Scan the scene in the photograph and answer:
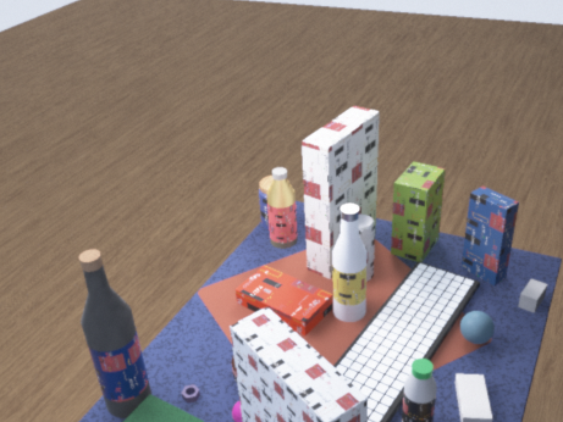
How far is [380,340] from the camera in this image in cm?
113.4

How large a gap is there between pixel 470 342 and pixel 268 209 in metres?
0.495

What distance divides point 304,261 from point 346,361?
0.312 m

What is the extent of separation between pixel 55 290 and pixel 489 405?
2046mm

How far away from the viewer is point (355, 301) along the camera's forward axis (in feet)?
3.862

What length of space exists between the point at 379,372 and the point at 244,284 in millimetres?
320

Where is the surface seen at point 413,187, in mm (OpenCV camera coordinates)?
(254, -46, 1258)

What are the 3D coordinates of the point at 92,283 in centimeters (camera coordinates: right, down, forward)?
(-27.0, 10.4, 91.9)

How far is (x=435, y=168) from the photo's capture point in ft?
4.303

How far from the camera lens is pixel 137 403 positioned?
103.4cm

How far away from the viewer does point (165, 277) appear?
2662mm

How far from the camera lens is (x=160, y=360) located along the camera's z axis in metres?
1.147

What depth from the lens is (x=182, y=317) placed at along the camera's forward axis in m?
1.238

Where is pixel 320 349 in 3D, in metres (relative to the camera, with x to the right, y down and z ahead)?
(0.069, 0.246, 1.148)

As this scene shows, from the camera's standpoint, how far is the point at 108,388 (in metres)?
1.007

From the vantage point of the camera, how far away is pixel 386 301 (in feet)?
4.013
